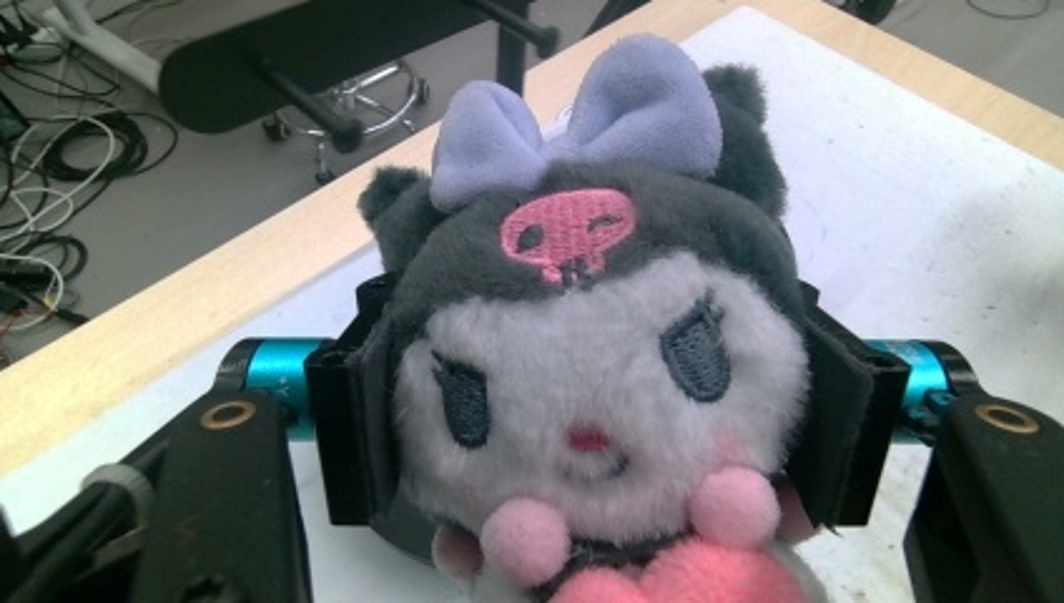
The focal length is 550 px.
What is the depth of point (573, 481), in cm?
7.4
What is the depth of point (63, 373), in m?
0.30
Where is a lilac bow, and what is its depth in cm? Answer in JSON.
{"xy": [643, 119], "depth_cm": 9.0}
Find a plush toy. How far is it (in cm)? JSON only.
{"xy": [593, 312], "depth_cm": 7.6}
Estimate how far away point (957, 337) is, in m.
0.34
